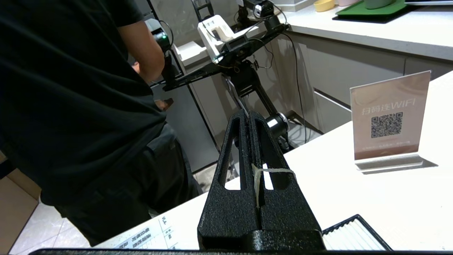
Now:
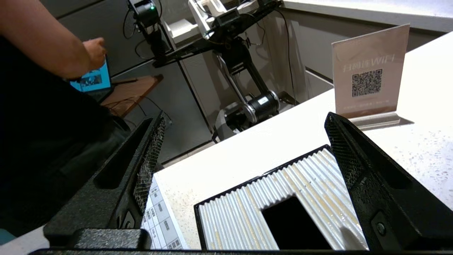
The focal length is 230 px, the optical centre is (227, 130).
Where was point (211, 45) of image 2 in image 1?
[220, 68]
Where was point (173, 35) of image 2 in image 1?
[182, 58]
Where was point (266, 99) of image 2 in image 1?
[275, 121]
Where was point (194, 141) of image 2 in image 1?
[202, 161]
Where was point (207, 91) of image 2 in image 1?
[215, 111]
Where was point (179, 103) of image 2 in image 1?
[188, 124]
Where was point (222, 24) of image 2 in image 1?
[231, 50]
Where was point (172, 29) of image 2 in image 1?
[181, 52]
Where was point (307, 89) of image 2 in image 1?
[315, 109]
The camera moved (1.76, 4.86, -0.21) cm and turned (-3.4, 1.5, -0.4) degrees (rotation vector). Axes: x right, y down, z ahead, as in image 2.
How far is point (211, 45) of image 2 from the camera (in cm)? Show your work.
Match in image 1: (220, 68)
Lens distortion: small
Without the rotation = (220, 68) rotated by (3.4, -1.5, 0.4) degrees = (214, 53)
Parallax in y = 53 − 45 = 8 px, too small to triangulate
Estimated depth ≈ 119.6 cm
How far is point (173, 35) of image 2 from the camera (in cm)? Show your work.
Match in image 1: (182, 58)
Lens distortion: small
Without the rotation = (182, 58) rotated by (3.4, -1.5, 0.4) degrees = (175, 42)
Parallax in y = 42 − 35 = 7 px, too small to triangulate
Estimated depth ≈ 149.2 cm
